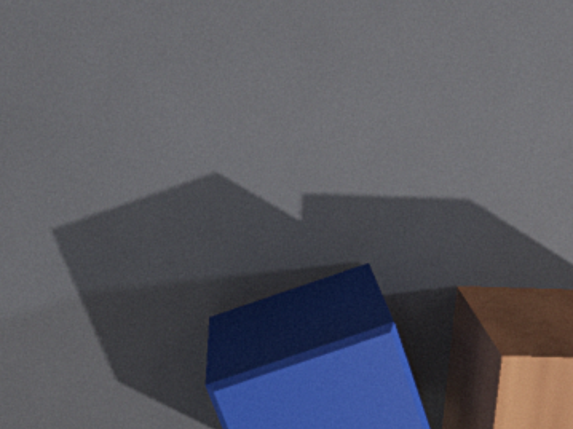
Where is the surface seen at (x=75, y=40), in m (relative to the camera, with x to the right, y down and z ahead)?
(-0.038, -0.031, 0.175)

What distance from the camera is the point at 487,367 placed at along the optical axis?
0.168 meters

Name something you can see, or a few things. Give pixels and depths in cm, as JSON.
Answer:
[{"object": "block", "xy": [320, 405], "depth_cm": 16.1}]

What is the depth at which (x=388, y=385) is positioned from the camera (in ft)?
0.527

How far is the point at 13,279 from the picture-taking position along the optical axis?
0.186 m

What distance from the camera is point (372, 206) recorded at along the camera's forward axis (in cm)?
18.6

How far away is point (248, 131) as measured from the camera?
0.181 metres

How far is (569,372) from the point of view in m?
0.161

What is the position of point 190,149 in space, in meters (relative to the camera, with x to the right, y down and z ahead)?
(-0.018, -0.012, 0.181)

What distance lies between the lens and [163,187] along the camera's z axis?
18.3 cm

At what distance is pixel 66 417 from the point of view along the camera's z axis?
0.195 meters
